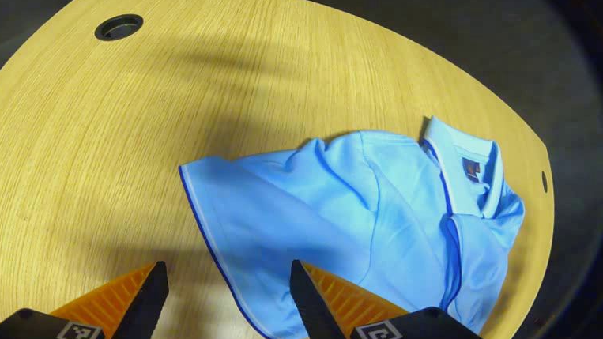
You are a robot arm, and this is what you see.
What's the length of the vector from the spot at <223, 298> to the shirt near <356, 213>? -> 0.116 m
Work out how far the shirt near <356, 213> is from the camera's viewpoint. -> 0.186 m
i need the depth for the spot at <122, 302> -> 0.078 m
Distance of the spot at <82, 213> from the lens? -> 0.122 m
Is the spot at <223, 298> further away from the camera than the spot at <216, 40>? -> no
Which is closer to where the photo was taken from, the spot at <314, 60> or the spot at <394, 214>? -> the spot at <394, 214>
